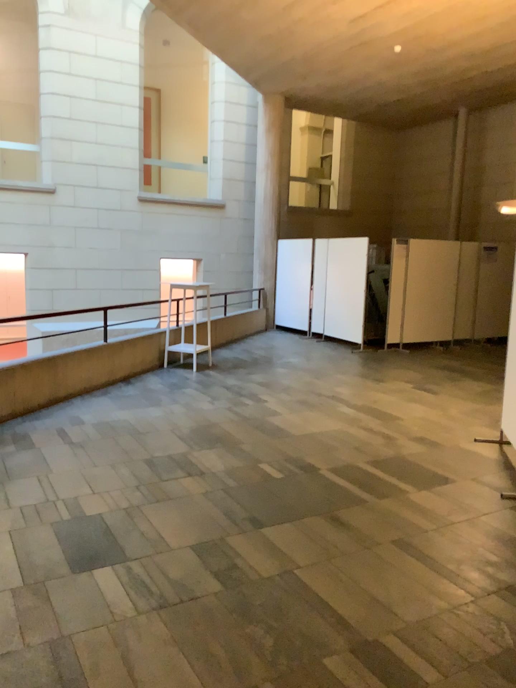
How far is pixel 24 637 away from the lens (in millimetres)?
2314

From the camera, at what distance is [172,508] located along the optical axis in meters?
3.53

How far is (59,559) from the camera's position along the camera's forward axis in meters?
2.90

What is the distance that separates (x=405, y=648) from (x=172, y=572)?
114 centimetres

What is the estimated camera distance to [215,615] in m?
2.50

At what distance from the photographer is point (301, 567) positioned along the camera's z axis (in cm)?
290

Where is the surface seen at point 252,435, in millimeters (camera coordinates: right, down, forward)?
(-37, 860, 4969)

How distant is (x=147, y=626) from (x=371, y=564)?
1.18 meters

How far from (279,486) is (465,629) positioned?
65.0 inches

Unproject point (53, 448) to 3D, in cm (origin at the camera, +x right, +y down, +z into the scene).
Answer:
(-157, 87, 442)

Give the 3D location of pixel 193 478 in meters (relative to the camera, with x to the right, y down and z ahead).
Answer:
(-0.44, 0.99, 4.01)

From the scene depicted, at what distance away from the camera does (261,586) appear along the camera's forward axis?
273cm

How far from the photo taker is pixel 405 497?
3.79m

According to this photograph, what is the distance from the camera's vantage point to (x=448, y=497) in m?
3.81

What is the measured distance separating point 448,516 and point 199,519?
1537mm

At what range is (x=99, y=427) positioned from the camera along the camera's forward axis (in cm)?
497
